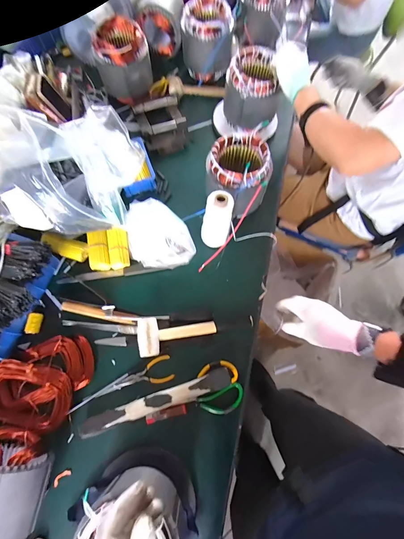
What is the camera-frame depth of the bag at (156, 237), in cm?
68.3
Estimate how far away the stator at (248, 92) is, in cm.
77.2
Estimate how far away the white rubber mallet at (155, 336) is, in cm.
61.8
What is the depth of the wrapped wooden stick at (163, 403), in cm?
57.4
